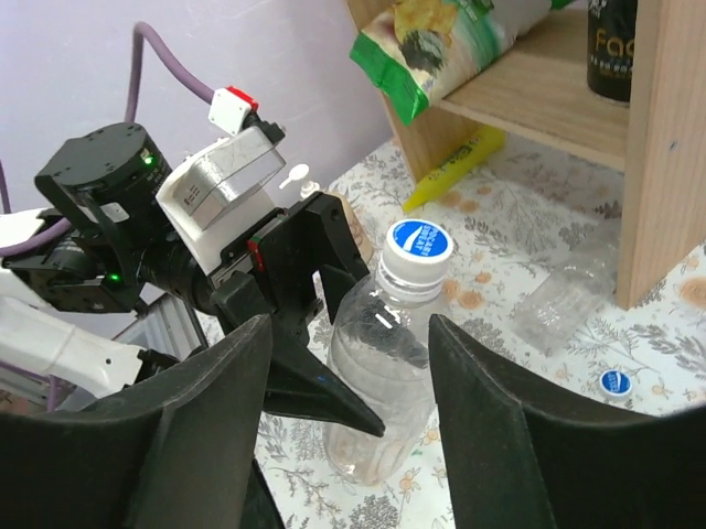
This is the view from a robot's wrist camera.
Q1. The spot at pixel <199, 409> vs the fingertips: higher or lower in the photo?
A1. In the photo, the spot at pixel <199, 409> appears lower than the fingertips.

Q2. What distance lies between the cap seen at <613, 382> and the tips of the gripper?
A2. The cap seen at <613, 382> is 400 millimeters away.

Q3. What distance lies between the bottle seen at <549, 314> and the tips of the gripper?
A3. The bottle seen at <549, 314> is 433 millimeters away.

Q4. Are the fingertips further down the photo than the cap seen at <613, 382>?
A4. No.

